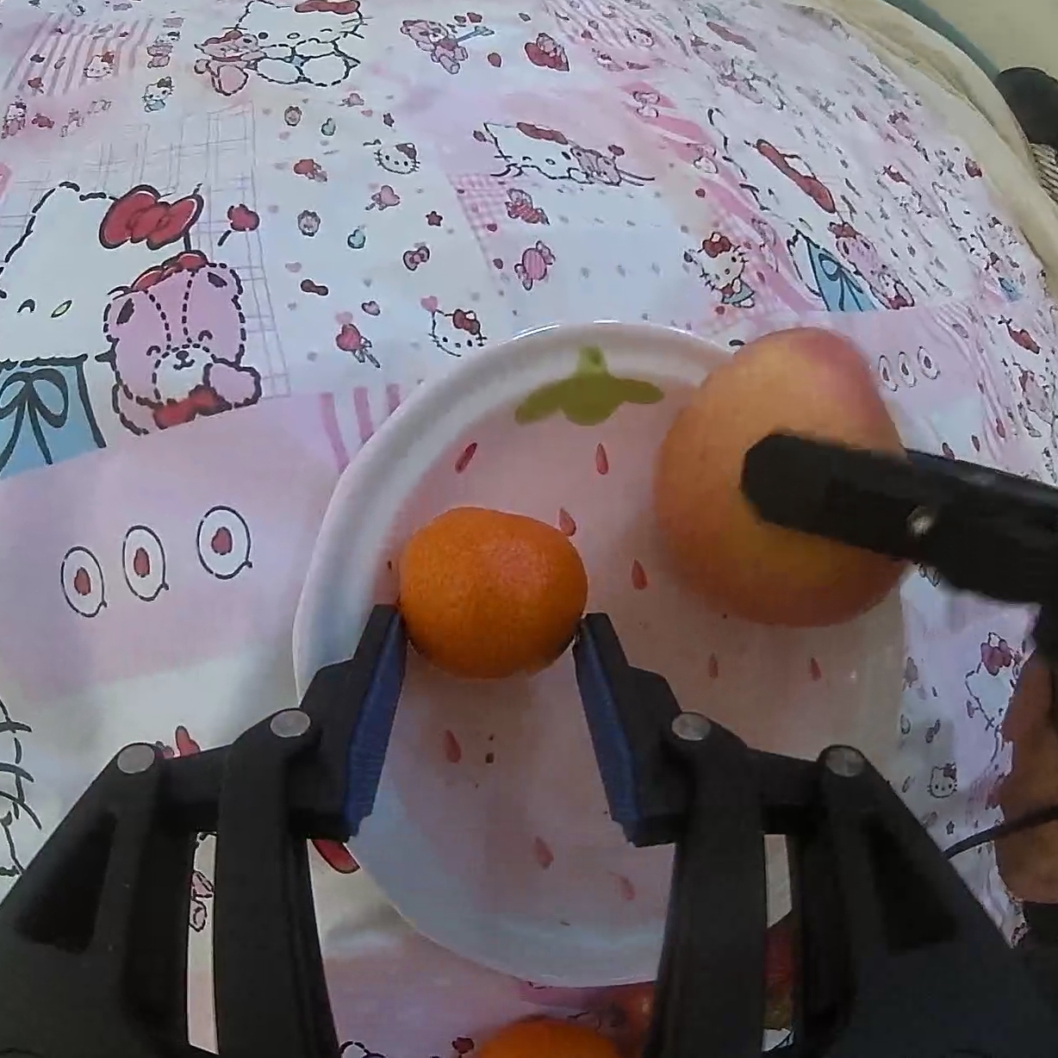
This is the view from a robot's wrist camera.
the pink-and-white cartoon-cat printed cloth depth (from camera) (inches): 5
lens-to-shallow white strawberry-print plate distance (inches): 5
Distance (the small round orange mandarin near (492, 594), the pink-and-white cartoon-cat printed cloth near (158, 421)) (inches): 4
